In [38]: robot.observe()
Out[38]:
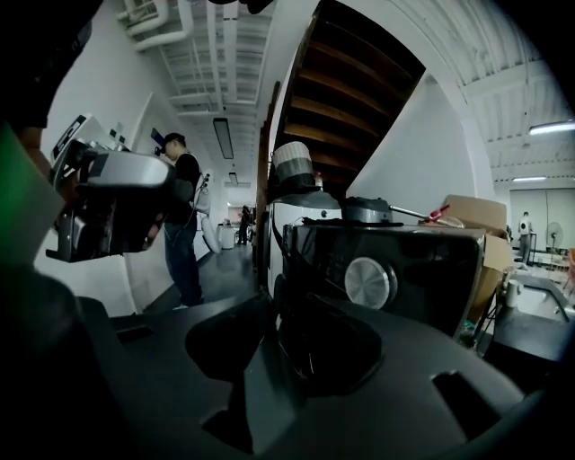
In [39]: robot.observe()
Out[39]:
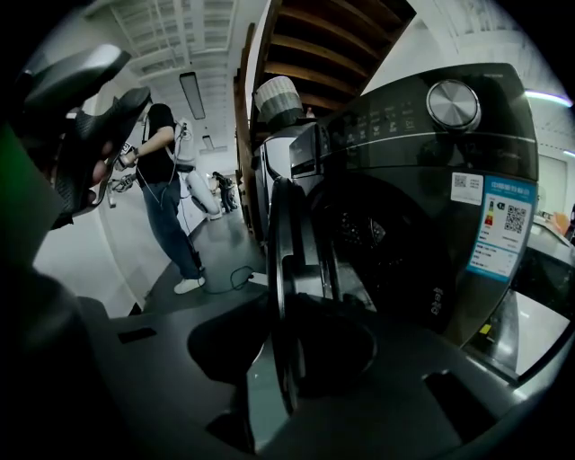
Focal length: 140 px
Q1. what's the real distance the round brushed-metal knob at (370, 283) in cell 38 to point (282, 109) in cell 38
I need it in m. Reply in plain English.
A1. 1.55m

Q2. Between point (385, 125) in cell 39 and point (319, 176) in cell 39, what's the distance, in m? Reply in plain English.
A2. Straight line: 0.20m.

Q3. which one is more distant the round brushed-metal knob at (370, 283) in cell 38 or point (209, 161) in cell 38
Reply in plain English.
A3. The more distant is point (209, 161) in cell 38.

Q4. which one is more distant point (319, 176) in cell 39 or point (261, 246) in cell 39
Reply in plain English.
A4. Point (261, 246) in cell 39 is deeper.

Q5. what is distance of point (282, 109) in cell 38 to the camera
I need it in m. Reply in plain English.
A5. It's roughly 1.08m from the lens.

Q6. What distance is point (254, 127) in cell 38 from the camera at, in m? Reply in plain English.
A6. Around 2.09m.

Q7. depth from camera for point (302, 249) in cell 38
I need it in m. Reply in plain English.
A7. The camera is 0.35m from point (302, 249) in cell 38.

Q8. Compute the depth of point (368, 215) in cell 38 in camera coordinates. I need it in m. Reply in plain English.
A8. It's roughly 1.17m from the lens.

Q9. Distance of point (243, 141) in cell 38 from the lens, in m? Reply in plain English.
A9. Point (243, 141) in cell 38 sits about 2.46m away.

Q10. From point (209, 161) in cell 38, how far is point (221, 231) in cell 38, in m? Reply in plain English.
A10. The distance is about 2.07m.

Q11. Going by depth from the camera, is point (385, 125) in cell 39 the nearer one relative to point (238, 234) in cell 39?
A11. Yes

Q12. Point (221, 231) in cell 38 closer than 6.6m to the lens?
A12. Yes

